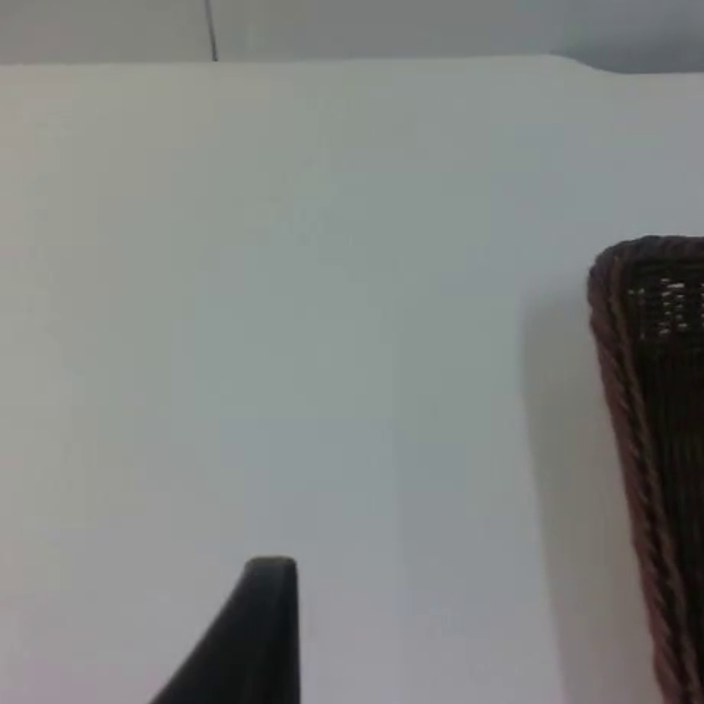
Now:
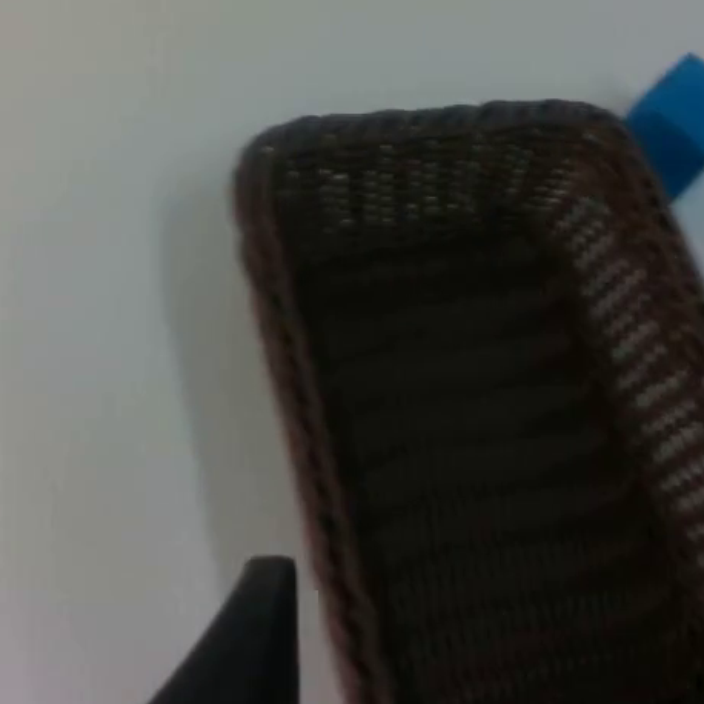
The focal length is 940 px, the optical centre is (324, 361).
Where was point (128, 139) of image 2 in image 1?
[504, 261]
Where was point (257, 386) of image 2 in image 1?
[591, 445]
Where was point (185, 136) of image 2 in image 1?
[549, 262]
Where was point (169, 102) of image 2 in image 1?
[539, 238]
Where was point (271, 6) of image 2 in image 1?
[629, 177]
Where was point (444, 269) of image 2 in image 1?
out of view
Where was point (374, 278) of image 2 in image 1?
[702, 374]
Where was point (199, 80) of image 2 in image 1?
[564, 225]
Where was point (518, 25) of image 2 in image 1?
out of view
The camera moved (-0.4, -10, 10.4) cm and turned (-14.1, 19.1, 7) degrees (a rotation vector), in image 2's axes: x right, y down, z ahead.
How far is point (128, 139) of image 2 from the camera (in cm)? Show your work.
Match in image 1: (504, 261)
Lens distortion: small
With the camera's turn undone = (504, 261) rotated by (14.1, -19.1, -7) degrees = (159, 12)
Parallax in y = 12 − 139 = -127 px
Pixels from centre = 12 − 361 = -349 px
Depth = (focal length × move down − pixels from centre × move ahead) ÷ parallax = (940 × (-10) − (-349) × 10.4) ÷ (-127) = (-9400 − (-3629.6)) ÷ (-127) = -5770.4 ÷ (-127) = 45.4 cm
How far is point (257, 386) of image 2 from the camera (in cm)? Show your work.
Match in image 1: (591, 445)
Lens distortion: small
With the camera's turn undone = (591, 445) rotated by (14.1, -19.1, -7) degrees = (265, 198)
Parallax in y = 198 − 386 = -188 px
Pixels from centre = 198 − 361 = -163 px
Depth = (focal length × move down − pixels from centre × move ahead) ÷ parallax = (940 × (-10) − (-163) × 10.4) ÷ (-188) = (-9400 − (-1695.2)) ÷ (-188) = -7704.8 ÷ (-188) = 41.0 cm
